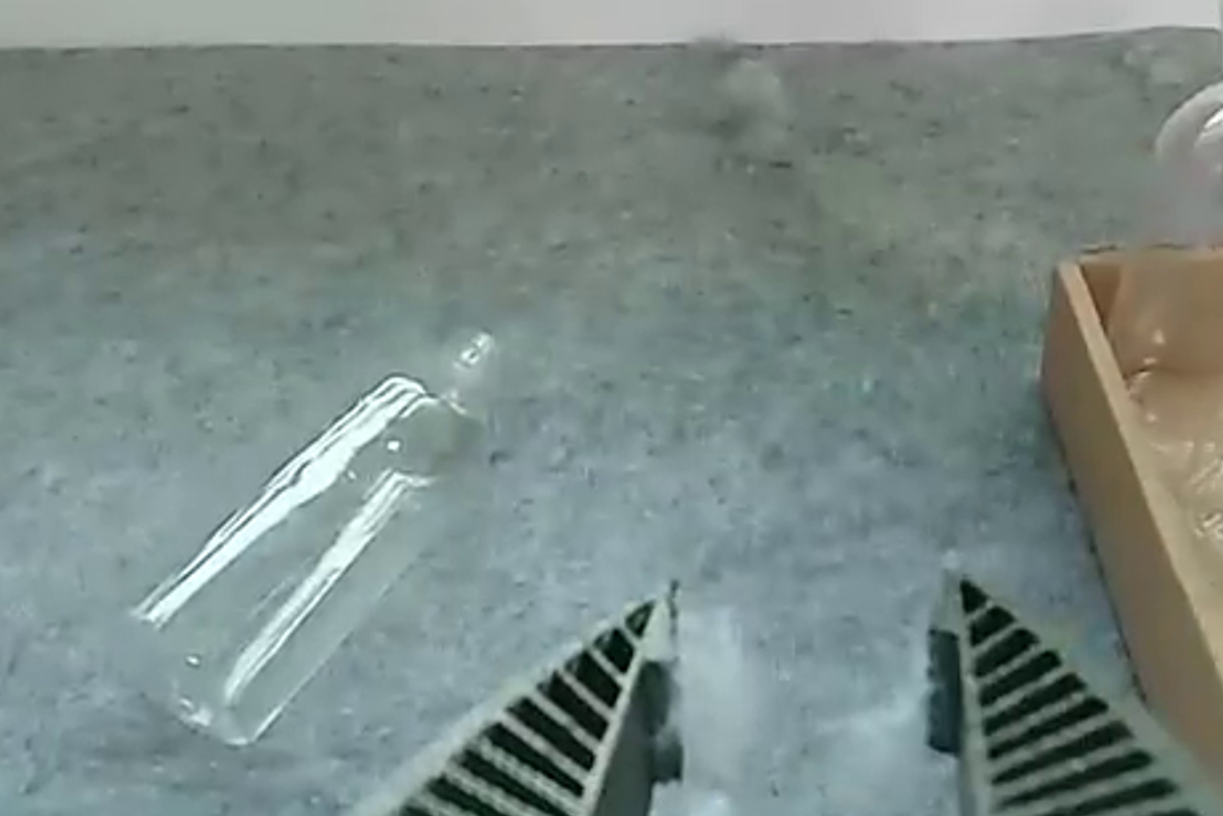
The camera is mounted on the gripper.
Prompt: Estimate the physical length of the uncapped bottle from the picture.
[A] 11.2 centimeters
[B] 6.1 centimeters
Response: A

